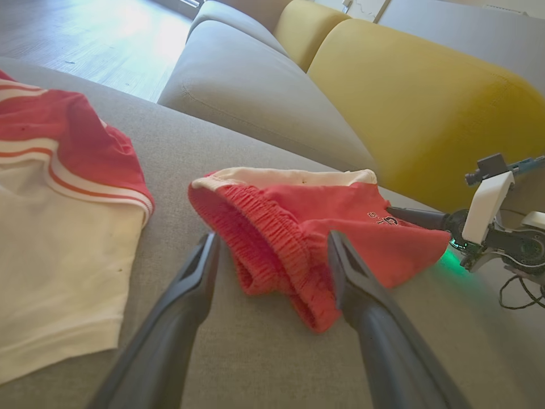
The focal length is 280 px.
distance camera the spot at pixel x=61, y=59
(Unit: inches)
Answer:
44.9 inches.
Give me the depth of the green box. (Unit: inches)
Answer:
Green box not visible.
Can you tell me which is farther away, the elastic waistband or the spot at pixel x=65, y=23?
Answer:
The spot at pixel x=65, y=23.
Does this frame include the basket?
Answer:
No.
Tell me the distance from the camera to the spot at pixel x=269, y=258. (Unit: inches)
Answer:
6.7 inches.
